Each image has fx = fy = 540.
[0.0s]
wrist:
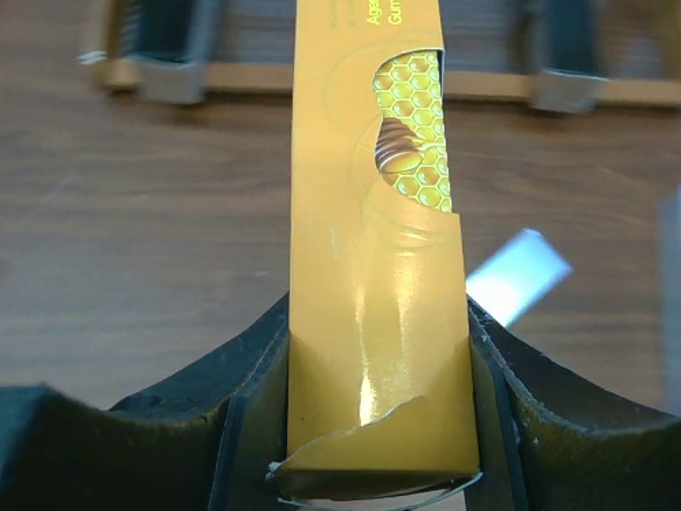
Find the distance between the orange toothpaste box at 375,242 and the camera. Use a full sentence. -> In this image, the depth of the orange toothpaste box at 375,242 is roughly 12.2 cm.
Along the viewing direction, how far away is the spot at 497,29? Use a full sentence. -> The distance from the camera to the spot at 497,29 is 46.0 cm.
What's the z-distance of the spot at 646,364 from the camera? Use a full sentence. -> The spot at 646,364 has a depth from the camera of 37.6 cm.
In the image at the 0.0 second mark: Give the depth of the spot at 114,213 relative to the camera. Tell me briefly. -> The depth of the spot at 114,213 is 39.6 cm.
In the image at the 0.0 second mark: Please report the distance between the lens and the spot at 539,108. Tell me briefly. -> The depth at the spot at 539,108 is 41.4 cm.
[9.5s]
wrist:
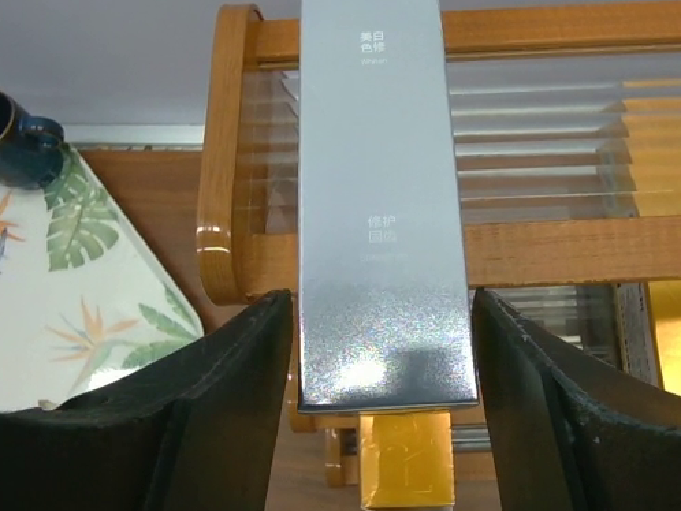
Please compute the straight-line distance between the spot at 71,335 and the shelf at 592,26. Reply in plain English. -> Straight-line distance, the spot at 71,335 to the shelf at 592,26: 45.8 cm.
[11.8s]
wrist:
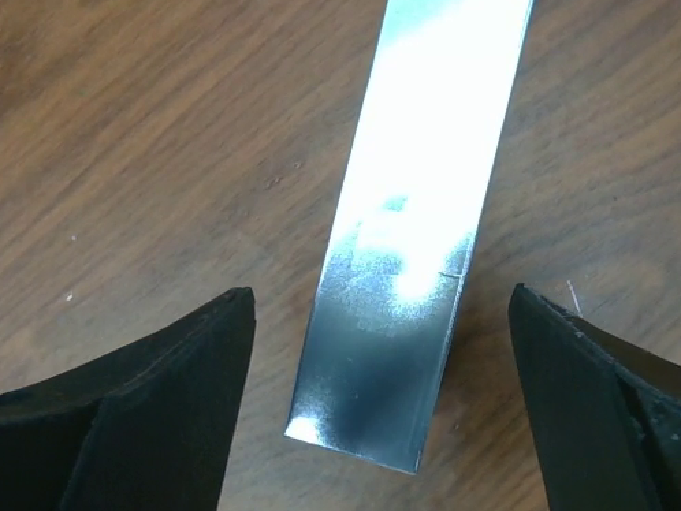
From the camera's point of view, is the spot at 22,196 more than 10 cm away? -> yes
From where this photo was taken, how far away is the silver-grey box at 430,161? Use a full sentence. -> The distance between the lens and the silver-grey box at 430,161 is 13.4 cm.
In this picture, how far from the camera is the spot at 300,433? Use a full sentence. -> The distance between the lens and the spot at 300,433 is 14.3 cm.
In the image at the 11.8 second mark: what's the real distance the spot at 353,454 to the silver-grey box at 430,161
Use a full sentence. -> The distance from the spot at 353,454 to the silver-grey box at 430,161 is 7.8 cm.
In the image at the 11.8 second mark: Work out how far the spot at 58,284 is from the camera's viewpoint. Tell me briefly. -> The spot at 58,284 sits 20.4 cm from the camera.
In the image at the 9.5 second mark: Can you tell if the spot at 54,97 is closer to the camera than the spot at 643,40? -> no
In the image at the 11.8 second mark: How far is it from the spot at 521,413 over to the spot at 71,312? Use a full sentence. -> The segment joining the spot at 521,413 and the spot at 71,312 has a length of 16.3 cm.
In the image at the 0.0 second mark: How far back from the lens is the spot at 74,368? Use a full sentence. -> The spot at 74,368 has a depth from the camera of 36.2 cm.
